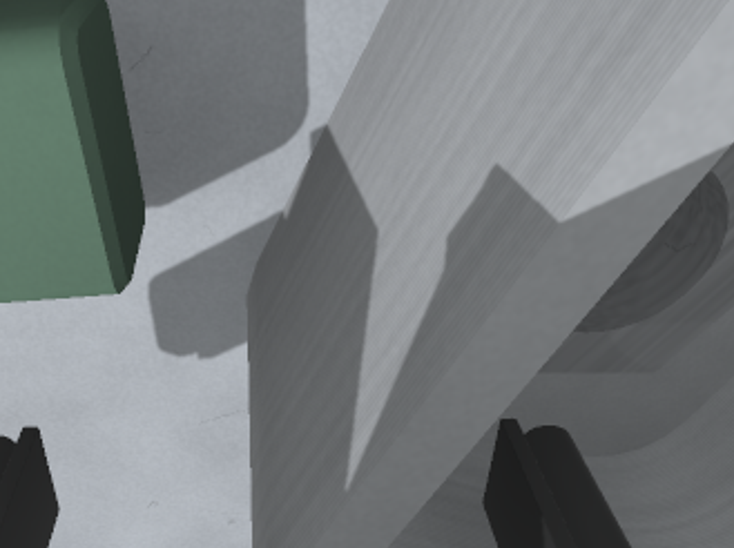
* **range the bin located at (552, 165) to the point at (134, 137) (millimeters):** 66
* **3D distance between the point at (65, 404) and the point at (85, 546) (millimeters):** 41
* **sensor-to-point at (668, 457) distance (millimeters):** 135
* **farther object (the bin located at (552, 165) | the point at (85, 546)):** point at (85, 546)
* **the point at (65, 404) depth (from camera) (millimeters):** 117
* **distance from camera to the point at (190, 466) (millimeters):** 130
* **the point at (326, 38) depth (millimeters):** 91
